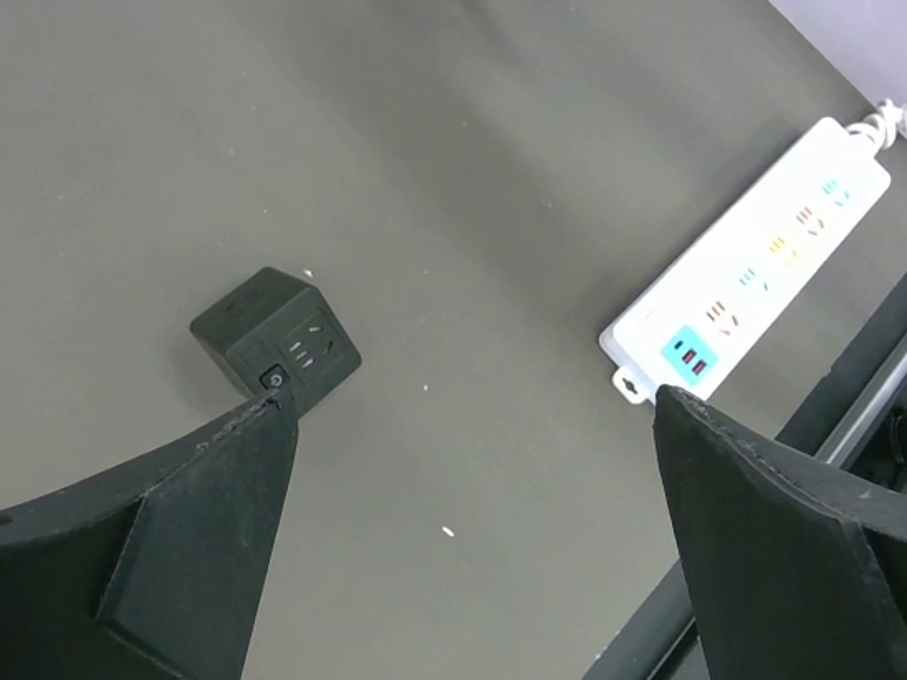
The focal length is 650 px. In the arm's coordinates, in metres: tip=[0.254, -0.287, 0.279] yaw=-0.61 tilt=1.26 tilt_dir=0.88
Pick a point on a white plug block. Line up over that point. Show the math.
White plug block: pixel (700, 318)
Where the gripper would land: (373, 508)
Gap right in the picture ≈ 0.217 m
Gap up in the picture ≈ 0.128 m
Picture right, in the arm's axes = (cos(yaw), sin(yaw)) = (cos(-0.61), sin(-0.61)) = (0.820, -0.573)
Picture up, in the arm's axes = (-sin(yaw), cos(yaw)) = (0.573, 0.820)
Move = gap right · picture right + gap up · picture up = 0.217 · (0.820, -0.573) + 0.128 · (0.573, 0.820) = (0.251, -0.019) m
Target = tip + move = (0.254, -0.287) + (0.251, -0.019) = (0.505, -0.306) m
Length of the move = √(0.251² + (-0.019)²) = 0.252 m
Lined up before moving (within 0.02 m)? 0.252 ≥ 0.02, so no
